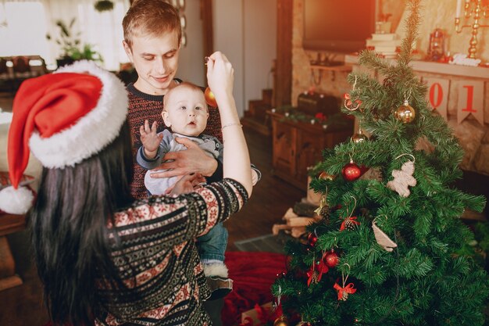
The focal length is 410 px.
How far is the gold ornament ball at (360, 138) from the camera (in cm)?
161.0
